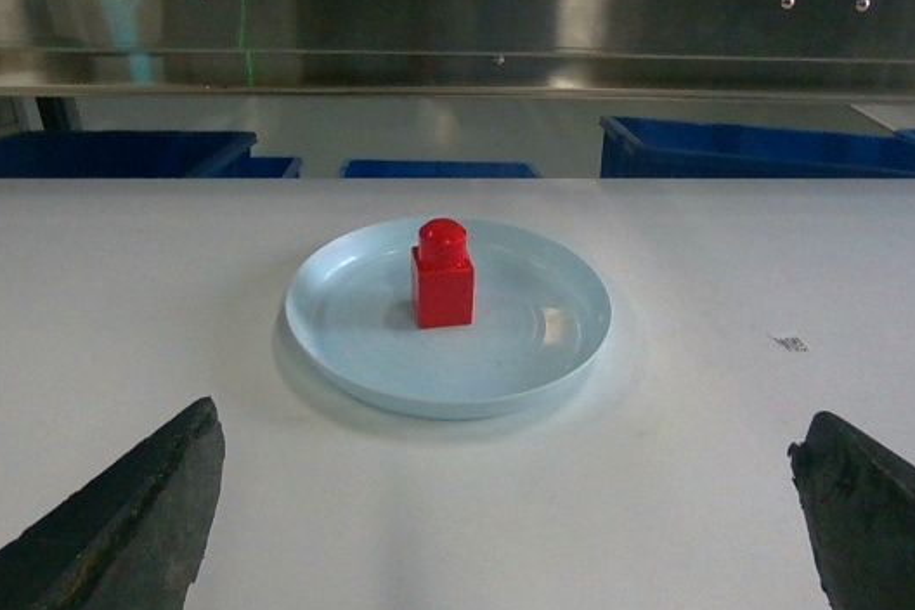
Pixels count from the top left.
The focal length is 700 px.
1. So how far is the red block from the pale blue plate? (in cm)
6.5 centimetres
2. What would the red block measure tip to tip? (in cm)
6.2 centimetres
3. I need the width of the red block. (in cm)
3.2 centimetres
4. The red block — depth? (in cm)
38.2 centimetres
